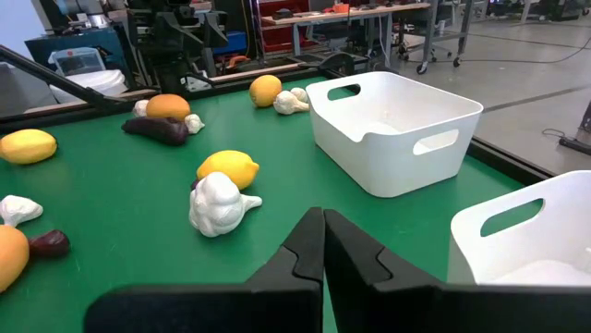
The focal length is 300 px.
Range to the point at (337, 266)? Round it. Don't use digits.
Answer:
eight centimetres
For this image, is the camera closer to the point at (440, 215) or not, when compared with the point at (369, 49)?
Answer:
yes
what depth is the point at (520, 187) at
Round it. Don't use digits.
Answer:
thirty-two centimetres
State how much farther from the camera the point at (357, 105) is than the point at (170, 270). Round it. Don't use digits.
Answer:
twenty centimetres
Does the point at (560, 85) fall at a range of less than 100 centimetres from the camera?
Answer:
no
